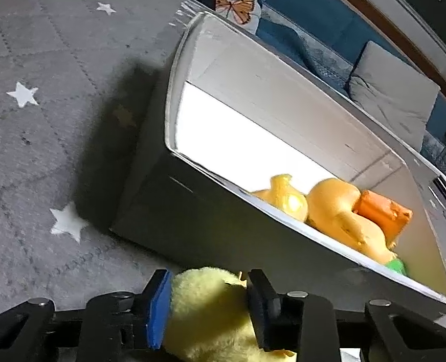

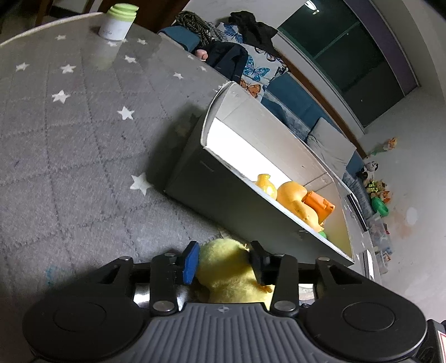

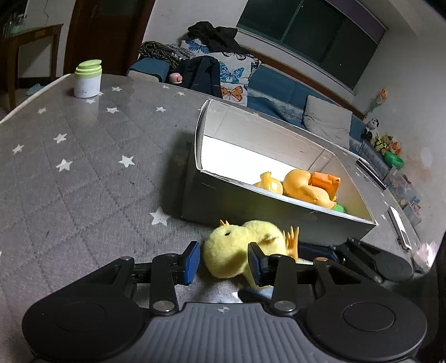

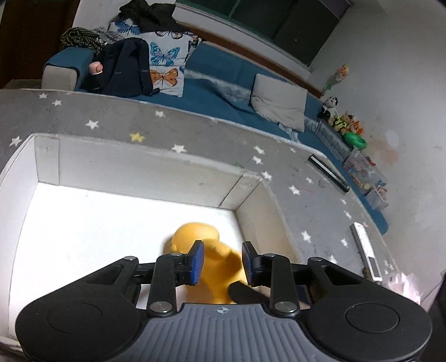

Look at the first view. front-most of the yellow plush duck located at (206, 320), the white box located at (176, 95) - The yellow plush duck
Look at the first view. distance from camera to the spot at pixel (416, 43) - 252.4 cm
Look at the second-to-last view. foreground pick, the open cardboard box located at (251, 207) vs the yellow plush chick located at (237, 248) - The yellow plush chick
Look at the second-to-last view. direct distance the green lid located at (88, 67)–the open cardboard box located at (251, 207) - 40.9 cm
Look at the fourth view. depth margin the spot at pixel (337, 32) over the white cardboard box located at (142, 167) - 190.6 cm
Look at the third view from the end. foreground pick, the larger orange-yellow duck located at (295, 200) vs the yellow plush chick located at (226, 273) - The yellow plush chick
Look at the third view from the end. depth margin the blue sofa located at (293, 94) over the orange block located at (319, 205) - 140.6 cm
